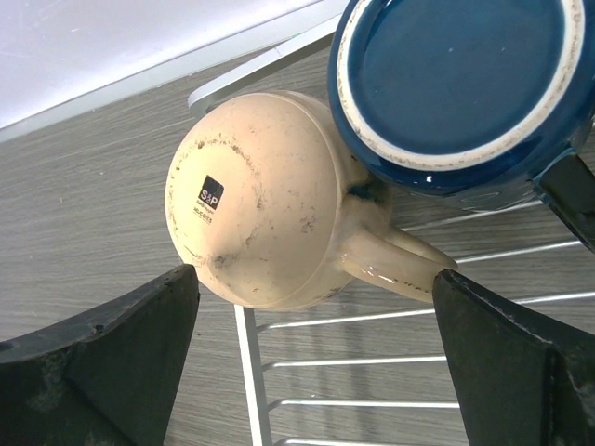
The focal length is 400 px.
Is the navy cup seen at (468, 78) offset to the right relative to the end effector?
Yep
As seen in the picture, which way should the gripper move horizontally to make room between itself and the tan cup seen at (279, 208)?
Right
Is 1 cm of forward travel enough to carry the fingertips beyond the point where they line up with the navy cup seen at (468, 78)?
Nope
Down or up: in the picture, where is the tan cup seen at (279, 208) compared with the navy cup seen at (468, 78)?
Down
